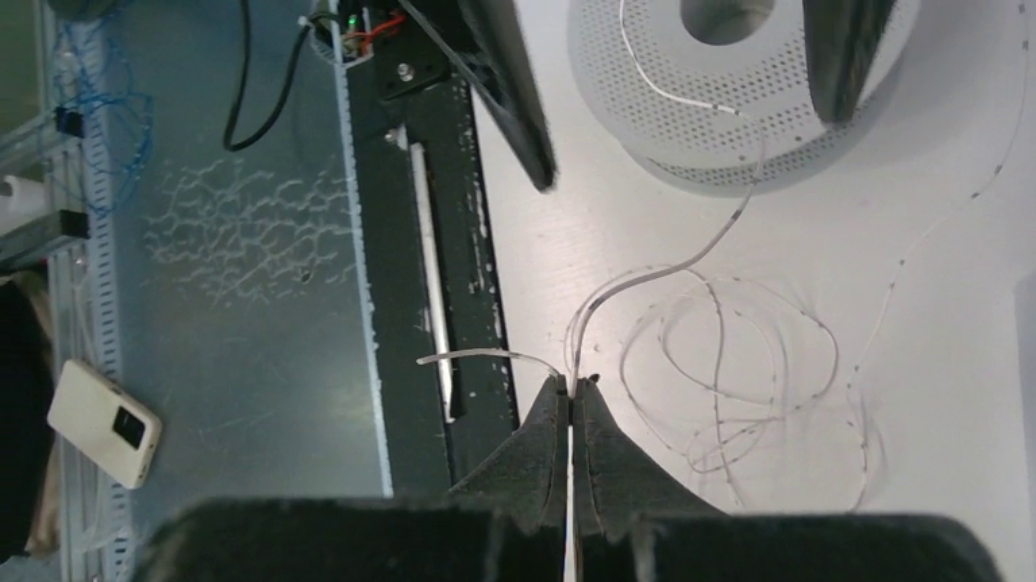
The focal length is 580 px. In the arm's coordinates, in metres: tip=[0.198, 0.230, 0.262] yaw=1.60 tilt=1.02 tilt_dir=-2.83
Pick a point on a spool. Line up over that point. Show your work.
Spool: at (728, 95)
Spot straight below the gripper: (729, 374)
Gap right in the picture: about 0.013 m
Gap up in the picture: about 0.158 m
Picture right, in the arm's axes = (cos(yaw), sin(yaw)) = (cos(1.60), sin(1.60)) = (-0.029, 1.000)
Picture up, in the arm's axes = (-sin(yaw), cos(yaw)) = (-1.000, -0.029)
Move = gap right * picture right + gap up * picture up = 0.013 * (-0.029, 1.000) + 0.158 * (-1.000, -0.029) = (-0.158, 0.008) m
New position = tip + move = (0.198, 0.230) + (-0.158, 0.008) = (0.040, 0.238) m
Length of the move = sqrt((-0.158)^2 + 0.008^2) = 0.158 m
Lined up before the move (within 0.02 m)? 0.158 >= 0.02, so no
